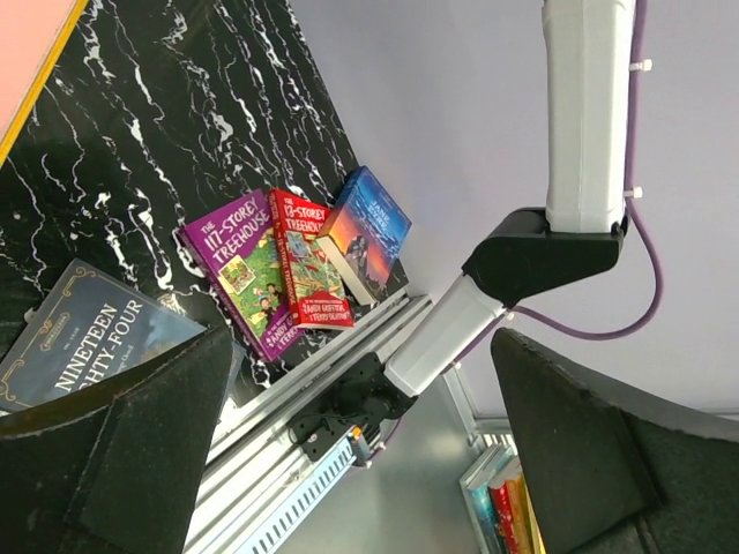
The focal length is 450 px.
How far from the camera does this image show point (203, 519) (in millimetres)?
492

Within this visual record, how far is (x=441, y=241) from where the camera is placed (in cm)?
84.3

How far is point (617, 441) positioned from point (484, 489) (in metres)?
0.83

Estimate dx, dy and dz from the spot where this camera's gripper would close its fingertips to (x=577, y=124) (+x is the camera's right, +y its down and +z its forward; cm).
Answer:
(15.8, -13.8, 18.9)

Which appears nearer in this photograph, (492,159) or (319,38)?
(492,159)

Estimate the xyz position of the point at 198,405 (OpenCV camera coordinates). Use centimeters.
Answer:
(-4.6, 3.3, 11.8)

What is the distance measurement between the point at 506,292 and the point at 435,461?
509mm

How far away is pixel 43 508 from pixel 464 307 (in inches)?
16.41

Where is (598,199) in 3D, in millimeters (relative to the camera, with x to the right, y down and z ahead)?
(179, -65, 352)

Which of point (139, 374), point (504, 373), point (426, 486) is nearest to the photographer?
point (139, 374)

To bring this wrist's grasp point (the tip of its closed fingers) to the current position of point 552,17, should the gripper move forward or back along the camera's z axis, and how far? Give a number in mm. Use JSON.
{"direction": "forward", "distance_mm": 168}

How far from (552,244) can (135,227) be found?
0.44 metres

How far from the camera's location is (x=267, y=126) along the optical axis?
69.2cm

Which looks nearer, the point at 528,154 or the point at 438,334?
the point at 438,334

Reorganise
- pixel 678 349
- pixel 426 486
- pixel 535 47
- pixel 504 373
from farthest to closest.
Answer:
pixel 426 486
pixel 678 349
pixel 535 47
pixel 504 373

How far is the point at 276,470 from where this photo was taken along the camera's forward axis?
0.57 metres

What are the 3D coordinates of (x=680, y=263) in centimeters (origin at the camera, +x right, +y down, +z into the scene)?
(45.1, -2.6, 65.0)

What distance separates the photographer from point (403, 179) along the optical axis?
833 mm

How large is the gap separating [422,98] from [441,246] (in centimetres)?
26.3

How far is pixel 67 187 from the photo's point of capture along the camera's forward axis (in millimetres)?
464

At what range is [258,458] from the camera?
557 mm

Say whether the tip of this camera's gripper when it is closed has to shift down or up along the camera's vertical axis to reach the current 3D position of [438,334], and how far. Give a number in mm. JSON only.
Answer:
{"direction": "down", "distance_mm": 38}

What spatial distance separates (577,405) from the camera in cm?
9.3

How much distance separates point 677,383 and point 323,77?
80.6cm

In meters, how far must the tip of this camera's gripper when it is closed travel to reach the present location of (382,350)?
0.63

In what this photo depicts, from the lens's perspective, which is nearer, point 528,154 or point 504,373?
point 504,373

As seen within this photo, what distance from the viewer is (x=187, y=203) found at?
56.3 cm
